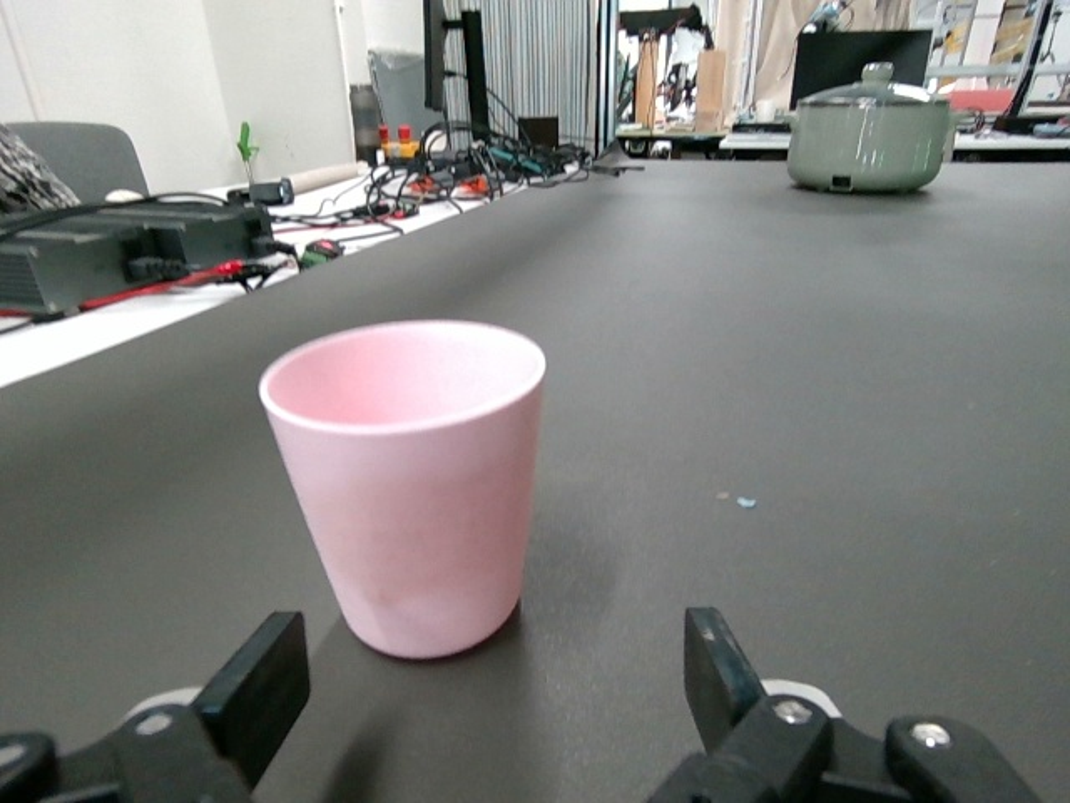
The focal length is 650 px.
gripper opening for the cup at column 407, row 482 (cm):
6
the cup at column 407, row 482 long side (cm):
10
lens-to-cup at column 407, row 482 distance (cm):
15
